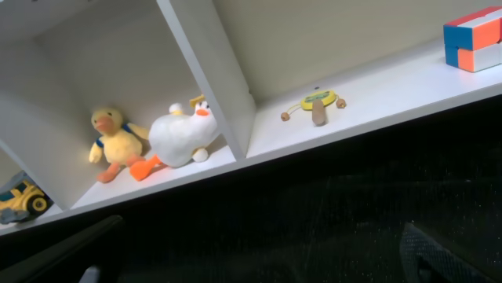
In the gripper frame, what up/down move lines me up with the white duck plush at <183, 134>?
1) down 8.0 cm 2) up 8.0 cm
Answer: 1) down 8.0 cm
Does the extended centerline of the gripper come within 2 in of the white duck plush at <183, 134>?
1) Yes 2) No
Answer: 2) No
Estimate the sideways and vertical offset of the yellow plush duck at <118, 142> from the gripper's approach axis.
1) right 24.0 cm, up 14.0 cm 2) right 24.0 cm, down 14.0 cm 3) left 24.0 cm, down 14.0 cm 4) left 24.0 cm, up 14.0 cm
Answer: 3) left 24.0 cm, down 14.0 cm
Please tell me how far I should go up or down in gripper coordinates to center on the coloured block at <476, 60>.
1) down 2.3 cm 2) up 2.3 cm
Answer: 2) up 2.3 cm
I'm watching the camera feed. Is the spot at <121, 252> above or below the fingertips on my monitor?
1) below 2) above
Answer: 1) below
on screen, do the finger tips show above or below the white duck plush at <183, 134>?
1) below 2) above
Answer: 1) below
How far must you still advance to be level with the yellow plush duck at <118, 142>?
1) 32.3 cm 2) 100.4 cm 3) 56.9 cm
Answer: 1) 32.3 cm
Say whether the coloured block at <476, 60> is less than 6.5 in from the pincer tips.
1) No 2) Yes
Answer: 1) No
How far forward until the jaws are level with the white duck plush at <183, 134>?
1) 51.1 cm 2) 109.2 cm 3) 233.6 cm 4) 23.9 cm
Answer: 4) 23.9 cm
